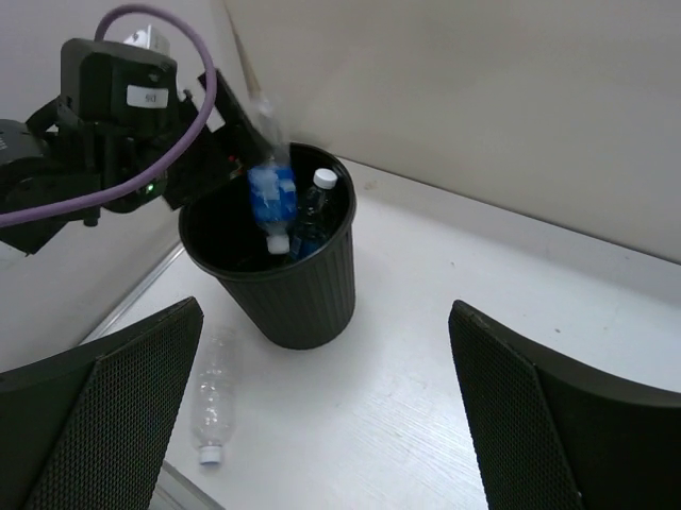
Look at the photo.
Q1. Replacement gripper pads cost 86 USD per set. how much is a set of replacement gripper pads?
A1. 86 USD

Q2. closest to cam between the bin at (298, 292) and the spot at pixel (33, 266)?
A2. The bin at (298, 292).

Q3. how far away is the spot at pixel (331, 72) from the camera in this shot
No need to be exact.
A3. 774 mm.

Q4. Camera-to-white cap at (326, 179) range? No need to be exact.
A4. 568 mm.

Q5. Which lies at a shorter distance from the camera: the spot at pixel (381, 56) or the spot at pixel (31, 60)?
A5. The spot at pixel (31, 60).

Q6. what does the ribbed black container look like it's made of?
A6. Plastic, by the look of it

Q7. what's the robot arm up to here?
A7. It looks like it's putting bottles into a black bin.

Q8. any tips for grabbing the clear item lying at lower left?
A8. Grip it gently around the middle so the thin sides don't get crushed.

